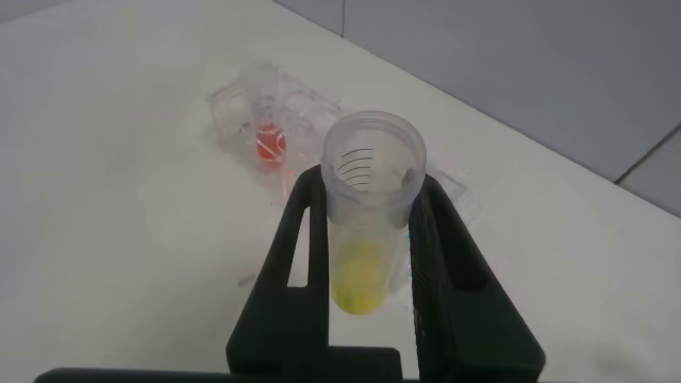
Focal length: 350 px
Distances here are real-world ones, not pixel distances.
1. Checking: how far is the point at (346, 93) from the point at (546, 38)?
About 22.5 cm.
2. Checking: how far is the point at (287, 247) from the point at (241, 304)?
About 21.8 cm.
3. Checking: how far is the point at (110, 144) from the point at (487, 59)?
About 43.6 cm.
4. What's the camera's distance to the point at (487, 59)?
About 38.4 cm.
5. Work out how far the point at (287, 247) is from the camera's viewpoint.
About 9.2 cm.
